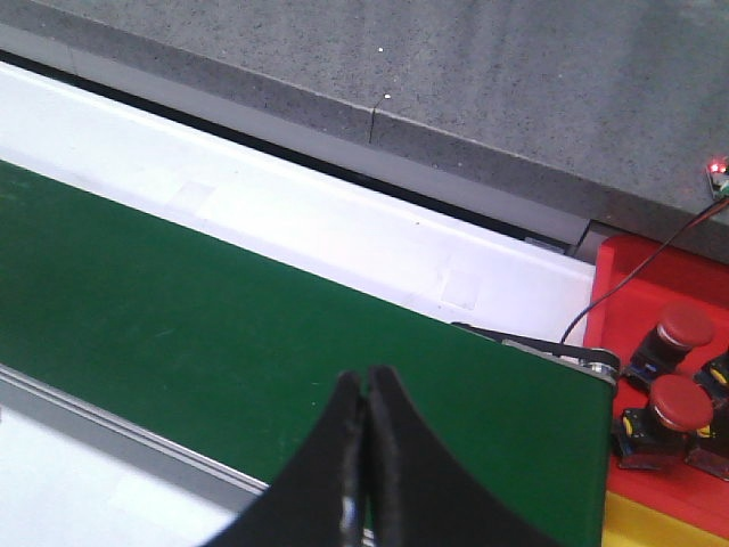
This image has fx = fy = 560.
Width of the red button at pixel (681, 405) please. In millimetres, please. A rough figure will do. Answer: 37 millimetres
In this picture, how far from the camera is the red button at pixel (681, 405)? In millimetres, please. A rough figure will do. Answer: 354 millimetres
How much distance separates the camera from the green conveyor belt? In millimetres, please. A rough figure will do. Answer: 363 millimetres
